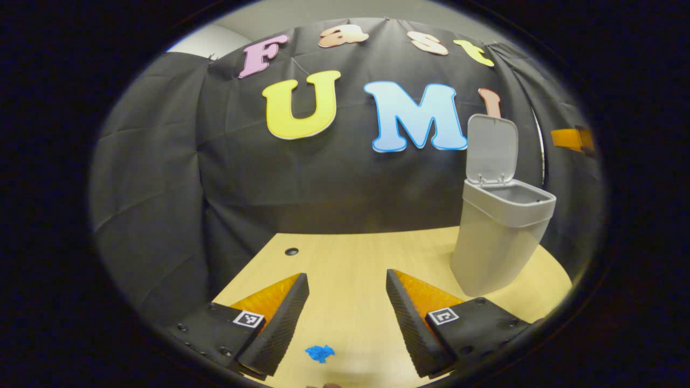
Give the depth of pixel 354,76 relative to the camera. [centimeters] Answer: about 48.8 centimeters
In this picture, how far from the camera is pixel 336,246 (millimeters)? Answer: about 637 millimeters
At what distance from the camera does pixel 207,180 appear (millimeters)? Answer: about 714 millimeters
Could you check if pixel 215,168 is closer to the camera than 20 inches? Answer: no
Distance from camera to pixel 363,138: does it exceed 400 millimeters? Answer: yes
